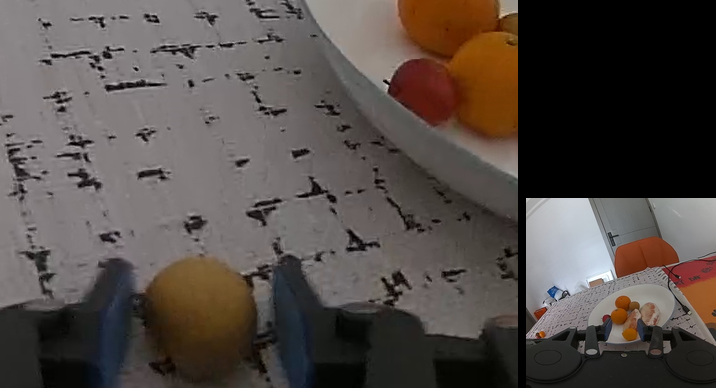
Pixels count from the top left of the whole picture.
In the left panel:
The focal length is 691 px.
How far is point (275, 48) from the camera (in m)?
0.27
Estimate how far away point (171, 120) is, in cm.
22.6
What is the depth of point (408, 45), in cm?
27.2
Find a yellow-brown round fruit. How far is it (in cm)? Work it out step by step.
Location: (200, 318)
Endpoints: (154, 340), (253, 297)
Span in the image = sqrt((253 - 154)^2 + (340 - 297)^2) = 108 px
True span ≈ 2.4 cm
Depth = focal length * true span / span in the image = 691 * 2.4 / 108 = 15.4 cm
